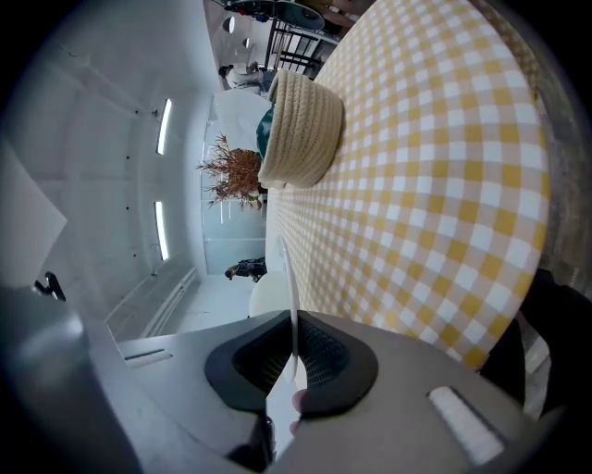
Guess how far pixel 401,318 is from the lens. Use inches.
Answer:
3.2in from the camera.
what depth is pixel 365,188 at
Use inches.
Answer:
Looks like 4.8in.
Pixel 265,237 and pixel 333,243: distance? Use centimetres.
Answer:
That's roughly 390.3cm.
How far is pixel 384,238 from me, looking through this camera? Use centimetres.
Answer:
10.3cm or so.
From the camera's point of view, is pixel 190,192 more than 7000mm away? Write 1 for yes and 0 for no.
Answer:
0
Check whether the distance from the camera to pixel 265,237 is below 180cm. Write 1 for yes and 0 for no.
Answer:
0
